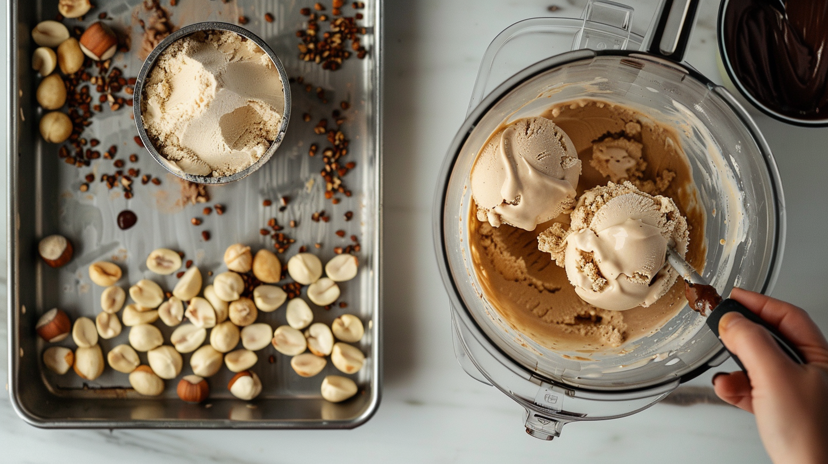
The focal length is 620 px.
distance from the pale ice cream scoop seen at 619,245 to pixel 282,288 is roughly 20.3 cm
Measured in 3D, the distance from pixel 634,262 to pixel 120,54 is 31.8 cm.
From the lens, the pale ice cream scoop seen at 619,245 is about 29.2 cm away.
Measured from the camera, pixel 120,54 is 37.6 cm away.
